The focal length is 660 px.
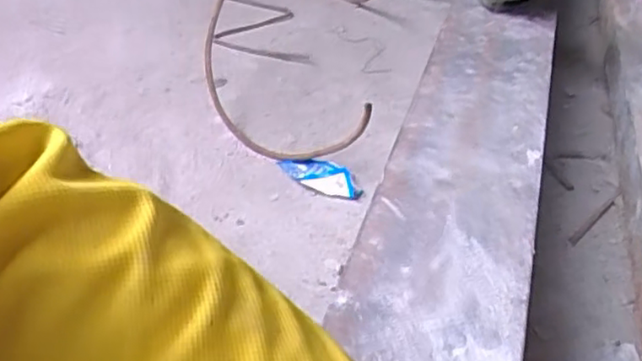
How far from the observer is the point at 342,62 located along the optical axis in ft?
3.391

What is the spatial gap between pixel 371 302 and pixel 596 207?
1.341 ft

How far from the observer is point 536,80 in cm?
66.5

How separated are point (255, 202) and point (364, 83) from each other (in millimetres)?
321

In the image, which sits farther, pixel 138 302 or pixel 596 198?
pixel 596 198

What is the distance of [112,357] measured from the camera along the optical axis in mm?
219

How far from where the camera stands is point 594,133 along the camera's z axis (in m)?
0.837

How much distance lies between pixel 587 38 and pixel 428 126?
2.136ft

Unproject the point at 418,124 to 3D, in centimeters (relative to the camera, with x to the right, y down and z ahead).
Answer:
(9.0, -5.1, 60.5)

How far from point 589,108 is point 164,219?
808mm

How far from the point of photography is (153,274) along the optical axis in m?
0.222

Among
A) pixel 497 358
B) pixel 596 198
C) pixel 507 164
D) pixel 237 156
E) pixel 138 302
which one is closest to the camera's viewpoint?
pixel 138 302

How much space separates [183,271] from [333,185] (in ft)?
1.731

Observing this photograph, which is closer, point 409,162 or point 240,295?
point 240,295

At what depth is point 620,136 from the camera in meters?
0.715

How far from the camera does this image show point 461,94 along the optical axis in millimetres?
639

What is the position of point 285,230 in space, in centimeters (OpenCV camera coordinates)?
(-3.9, 5.5, 72.0)

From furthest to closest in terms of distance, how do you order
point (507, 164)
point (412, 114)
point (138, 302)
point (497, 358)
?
point (412, 114)
point (507, 164)
point (497, 358)
point (138, 302)

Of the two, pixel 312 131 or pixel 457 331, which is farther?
pixel 312 131

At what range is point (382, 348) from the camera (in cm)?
38.9

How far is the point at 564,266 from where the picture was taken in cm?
67.1

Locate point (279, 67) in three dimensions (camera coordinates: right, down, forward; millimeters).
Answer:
(-63, -172, 1004)

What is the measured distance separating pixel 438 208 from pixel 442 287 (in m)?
0.084
